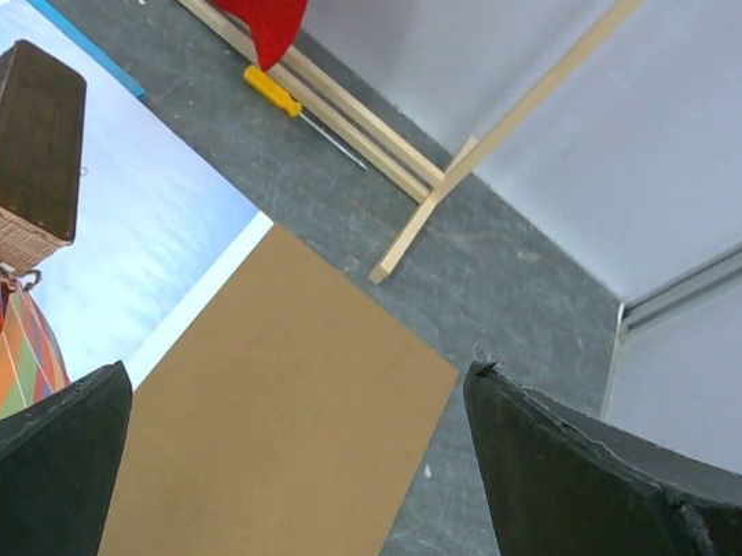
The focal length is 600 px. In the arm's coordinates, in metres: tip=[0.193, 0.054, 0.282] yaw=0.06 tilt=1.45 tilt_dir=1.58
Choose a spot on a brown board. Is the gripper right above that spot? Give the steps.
Brown board: pixel (287, 404)
Going straight down, the gripper lands at: (115, 548)
Error right in the image ~ 0.113 m
Error up in the image ~ 0.114 m
Image right, in the arm's axes = (cos(yaw), sin(yaw)) = (cos(0.06), sin(0.06)) = (0.998, 0.060)
Image up, in the arm's axes = (-sin(yaw), cos(yaw)) = (-0.060, 0.998)
Move = error right * image right + error up * image up = 0.113 * (0.998, 0.060) + 0.114 * (-0.060, 0.998) = (0.106, 0.121) m
Target = tip + move = (0.193, 0.054) + (0.106, 0.121) = (0.299, 0.175) m
Distance to move = sqrt(0.106**2 + 0.121**2) = 0.161 m
Lined up (within 0.02 m)? 0.161 >= 0.02, so no
